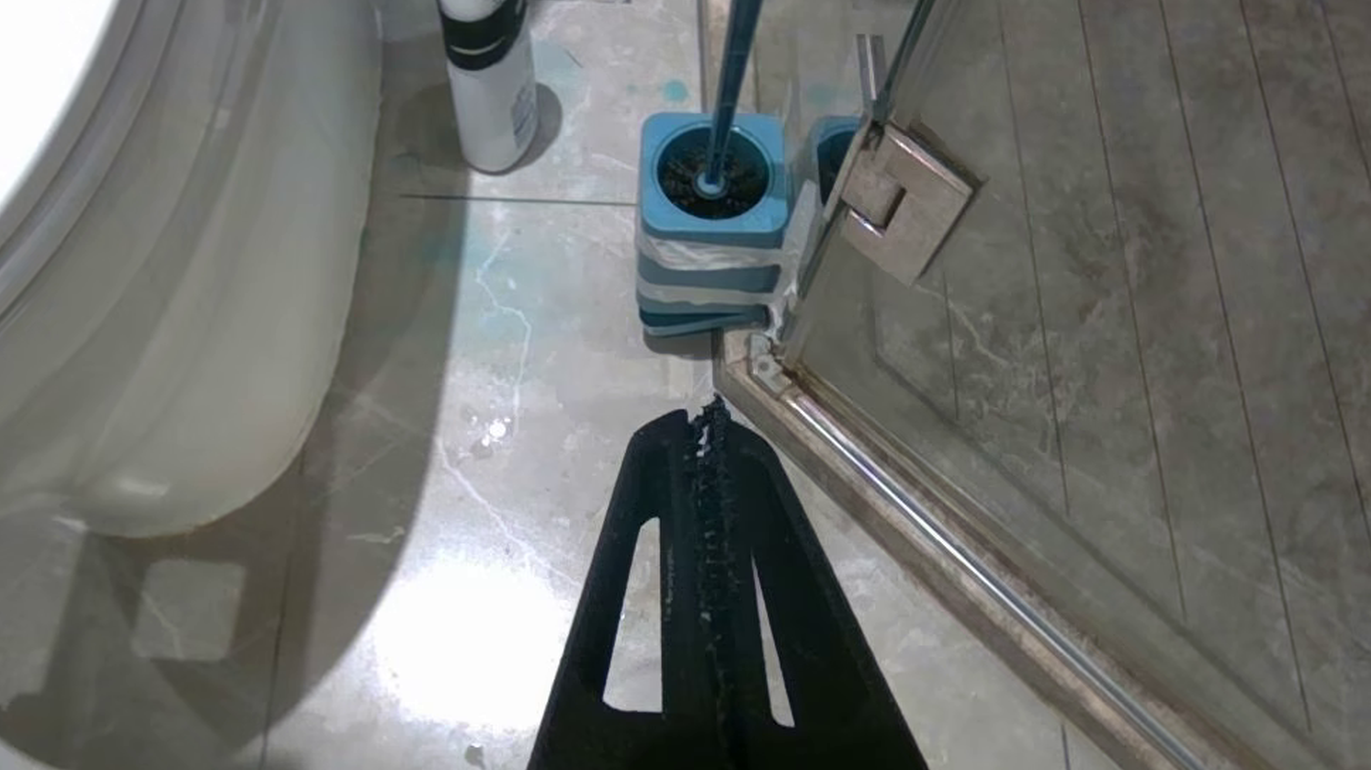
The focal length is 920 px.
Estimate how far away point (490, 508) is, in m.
0.707
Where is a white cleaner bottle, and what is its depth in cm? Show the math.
Location: (489, 62)
Edges: (450, 77), (533, 69)
Apparent size = sqrt((533 - 450)**2 + (77 - 69)**2) = 83 px
Real size ~ 6.9 cm
Distance from the camera = focal length * real size / apparent size = 920 * 6.9 / 83 = 76.5 cm
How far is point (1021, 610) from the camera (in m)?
0.626
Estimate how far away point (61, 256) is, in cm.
31.5
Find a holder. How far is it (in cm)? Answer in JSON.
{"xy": [715, 190], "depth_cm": 62.8}
